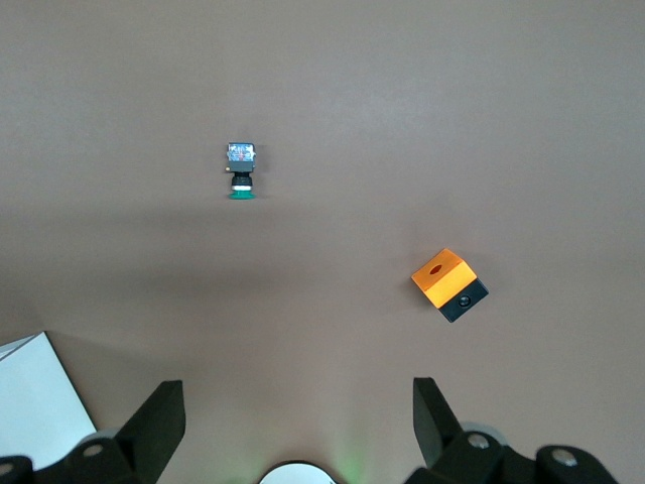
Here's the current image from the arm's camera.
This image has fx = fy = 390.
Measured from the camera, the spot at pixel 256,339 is 25.0 inches away.
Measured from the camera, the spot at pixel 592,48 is 21.6 inches away.
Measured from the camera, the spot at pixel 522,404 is 27.0 inches away.
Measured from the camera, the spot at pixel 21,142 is 21.7 inches away.
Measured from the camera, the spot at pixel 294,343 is 25.2 inches away.
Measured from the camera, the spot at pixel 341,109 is 21.9 inches away.
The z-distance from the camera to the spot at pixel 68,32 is 20.5 inches.
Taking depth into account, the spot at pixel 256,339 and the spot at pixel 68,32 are 20.1 inches apart.
